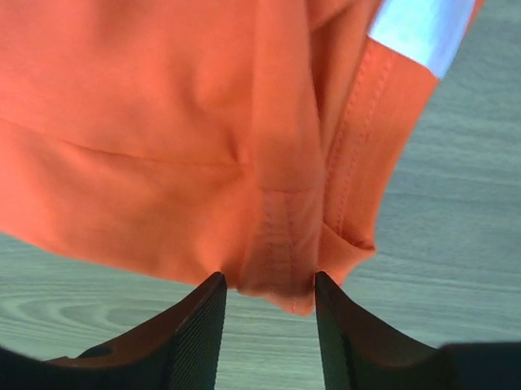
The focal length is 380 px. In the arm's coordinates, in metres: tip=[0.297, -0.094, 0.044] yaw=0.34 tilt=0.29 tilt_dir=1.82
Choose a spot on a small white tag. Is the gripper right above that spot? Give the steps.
Small white tag: pixel (424, 30)
Going straight down, the gripper lands at: (269, 280)
Gap right in the image ≈ 0.048 m
Gap up in the image ≈ 0.086 m
Image right, in the arm's axes = (cos(yaw), sin(yaw)) = (cos(0.34), sin(0.34)) = (0.943, 0.333)
Image up, in the arm's axes = (-sin(yaw), cos(yaw)) = (-0.333, 0.943)
Move = gap right * image right + gap up * image up = 0.048 * (0.943, 0.333) + 0.086 * (-0.333, 0.943) = (0.017, 0.097) m
Goal = tip + move = (0.297, -0.094) + (0.017, 0.097) = (0.314, 0.003) m
Distance to move = sqrt(0.017^2 + 0.097^2) = 0.098 m
Lined up (within 0.02 m)? 0.098 >= 0.02, so no
